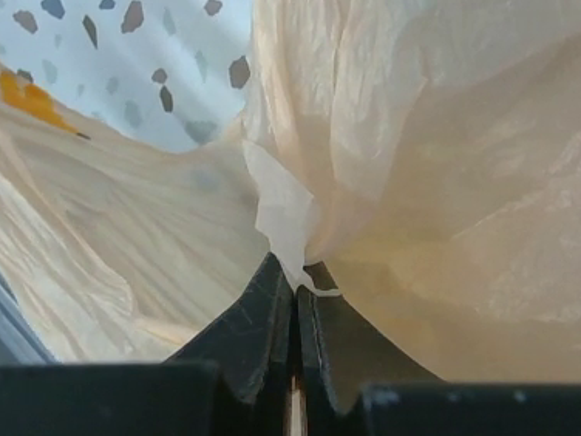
### What's the camera depth reading for point (349, 327)? Round it.
That's 10 cm.

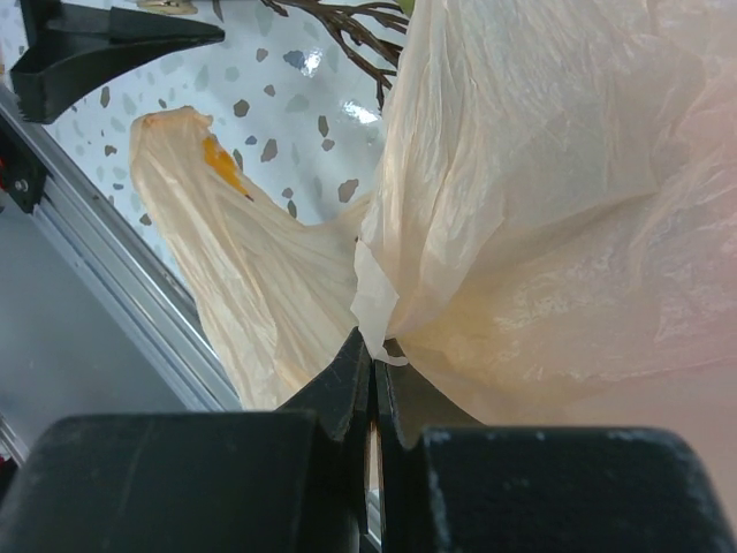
### What's the camera depth reading for point (418, 271)? Round it.
That's 15 cm.

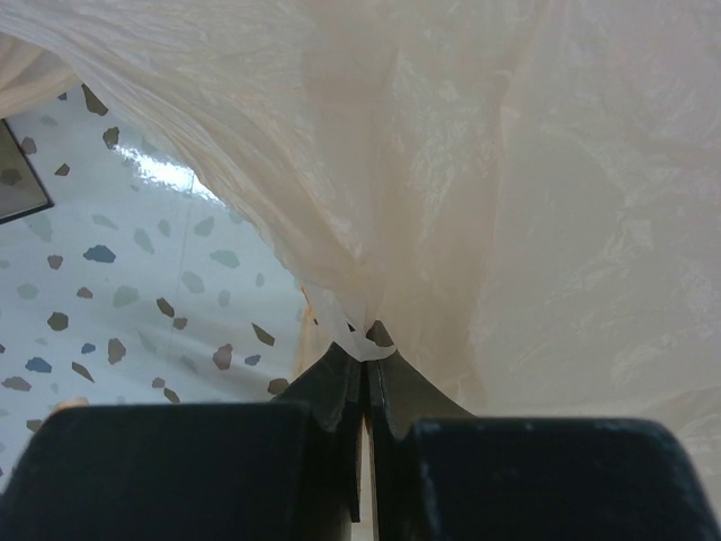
### What's the camera depth reading for point (395, 380)? Round it.
That's 9 cm.

